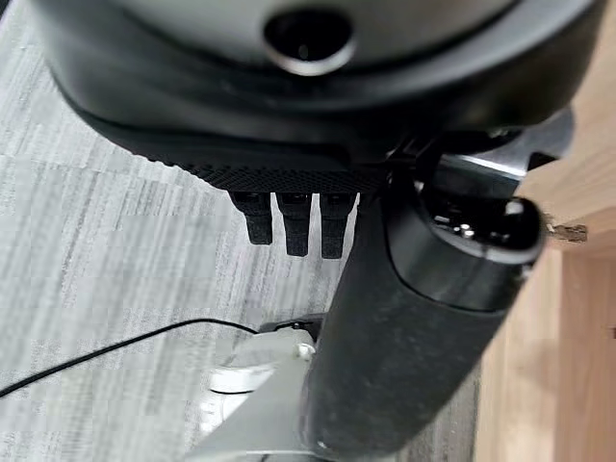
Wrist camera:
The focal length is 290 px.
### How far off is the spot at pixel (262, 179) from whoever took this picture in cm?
8.4 cm

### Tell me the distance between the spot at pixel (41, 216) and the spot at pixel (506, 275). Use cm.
77.4 cm

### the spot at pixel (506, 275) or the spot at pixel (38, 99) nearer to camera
The spot at pixel (506, 275)

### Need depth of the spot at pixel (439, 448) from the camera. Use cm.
54.4 cm

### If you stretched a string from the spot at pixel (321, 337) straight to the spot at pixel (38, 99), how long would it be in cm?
86.7 cm

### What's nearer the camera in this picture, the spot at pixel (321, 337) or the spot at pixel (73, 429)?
The spot at pixel (321, 337)

